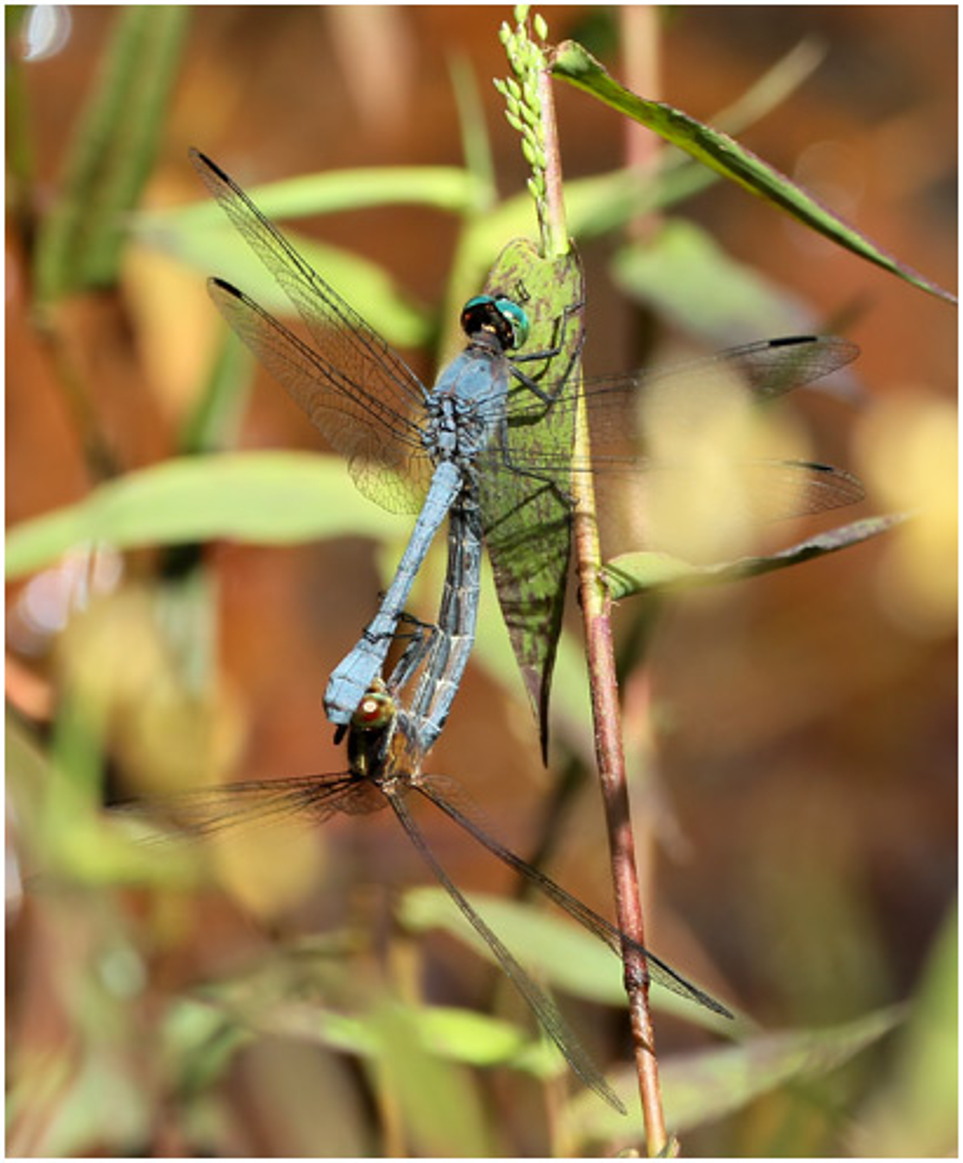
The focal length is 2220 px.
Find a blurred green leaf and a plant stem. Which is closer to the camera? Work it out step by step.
Blurred green leaf: pixel (738, 1074), depth ≈ 23.9 cm
Plant stem: pixel (604, 687), depth ≈ 18.0 cm
Comparison: 18.0 < 23.9
Closer: plant stem
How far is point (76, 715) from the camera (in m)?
0.293
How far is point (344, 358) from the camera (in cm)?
25.0
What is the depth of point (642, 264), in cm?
27.2
